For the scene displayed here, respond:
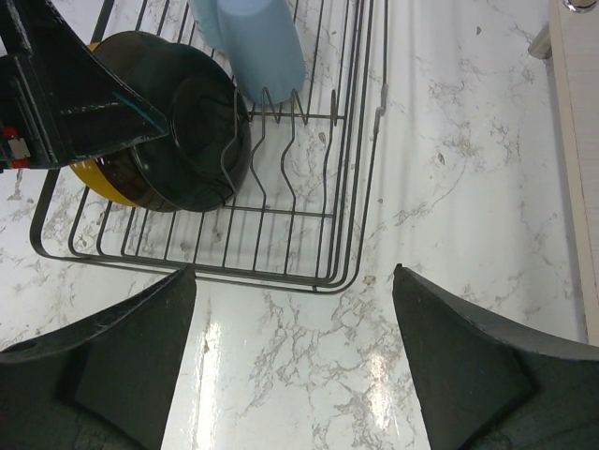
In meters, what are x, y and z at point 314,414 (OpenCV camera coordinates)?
(0.015, 0.170, 0.328)

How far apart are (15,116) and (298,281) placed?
255 millimetres

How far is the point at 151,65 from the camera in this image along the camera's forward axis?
0.286 meters

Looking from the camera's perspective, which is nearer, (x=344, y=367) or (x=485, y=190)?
(x=344, y=367)

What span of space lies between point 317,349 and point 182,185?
0.634 feet

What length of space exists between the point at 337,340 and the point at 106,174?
0.247 metres

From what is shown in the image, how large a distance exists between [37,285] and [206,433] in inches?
9.29

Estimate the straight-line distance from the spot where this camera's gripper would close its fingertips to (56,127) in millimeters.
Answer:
129

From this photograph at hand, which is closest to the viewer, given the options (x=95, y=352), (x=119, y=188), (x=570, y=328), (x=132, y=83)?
(x=95, y=352)

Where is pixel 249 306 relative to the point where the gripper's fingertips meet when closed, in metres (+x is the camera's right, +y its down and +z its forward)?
(-0.046, 0.058, 0.211)

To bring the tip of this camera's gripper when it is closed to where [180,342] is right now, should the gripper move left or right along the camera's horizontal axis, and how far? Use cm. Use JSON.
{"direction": "left", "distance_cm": 4.0}

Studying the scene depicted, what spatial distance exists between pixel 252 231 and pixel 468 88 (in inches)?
11.32

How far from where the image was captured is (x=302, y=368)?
0.340 meters

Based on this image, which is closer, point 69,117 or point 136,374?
point 136,374

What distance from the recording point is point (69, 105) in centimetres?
18.2

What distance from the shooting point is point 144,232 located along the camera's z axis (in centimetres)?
39.0

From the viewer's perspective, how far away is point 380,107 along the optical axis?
0.409m

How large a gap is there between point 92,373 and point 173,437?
0.314 metres

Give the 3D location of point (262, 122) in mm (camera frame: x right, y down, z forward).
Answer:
(-39, -114, 405)

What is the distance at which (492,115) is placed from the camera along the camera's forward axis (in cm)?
39.5

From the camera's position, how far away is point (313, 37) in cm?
44.3

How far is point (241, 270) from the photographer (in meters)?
0.369

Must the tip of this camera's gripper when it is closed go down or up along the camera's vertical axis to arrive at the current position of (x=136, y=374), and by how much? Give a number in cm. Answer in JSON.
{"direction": "down", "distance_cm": 1.8}

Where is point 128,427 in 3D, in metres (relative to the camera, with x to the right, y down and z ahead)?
(-0.042, 0.050, 0.090)

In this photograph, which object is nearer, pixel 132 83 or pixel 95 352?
pixel 95 352

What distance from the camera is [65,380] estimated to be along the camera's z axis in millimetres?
66

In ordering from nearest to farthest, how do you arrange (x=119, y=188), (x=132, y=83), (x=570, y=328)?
(x=132, y=83), (x=119, y=188), (x=570, y=328)
